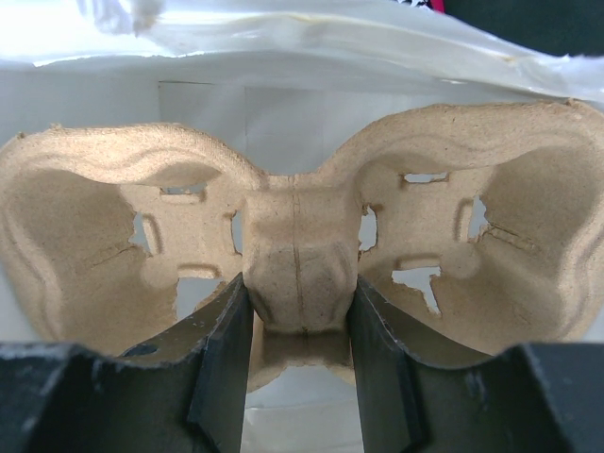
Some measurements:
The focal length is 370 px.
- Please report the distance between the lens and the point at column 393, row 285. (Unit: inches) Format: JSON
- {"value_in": 6.3}
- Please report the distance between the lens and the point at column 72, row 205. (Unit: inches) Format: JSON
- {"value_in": 5.1}
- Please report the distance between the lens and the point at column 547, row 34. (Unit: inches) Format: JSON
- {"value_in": 10.3}
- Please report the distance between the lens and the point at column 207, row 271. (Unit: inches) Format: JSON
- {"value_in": 6.1}
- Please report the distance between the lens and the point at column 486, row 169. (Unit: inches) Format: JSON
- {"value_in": 5.5}
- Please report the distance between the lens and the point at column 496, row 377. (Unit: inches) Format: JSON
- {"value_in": 1.6}
